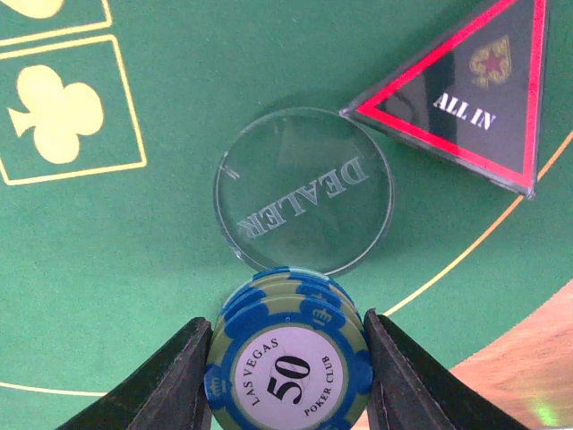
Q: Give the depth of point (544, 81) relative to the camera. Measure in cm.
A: 11.0 centimetres.
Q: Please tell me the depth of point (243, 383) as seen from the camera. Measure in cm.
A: 8.1 centimetres.
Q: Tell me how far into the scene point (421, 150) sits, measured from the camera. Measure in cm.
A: 10.9 centimetres.
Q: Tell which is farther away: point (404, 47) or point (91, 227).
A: Point (91, 227).
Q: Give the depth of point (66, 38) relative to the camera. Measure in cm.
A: 11.3 centimetres.
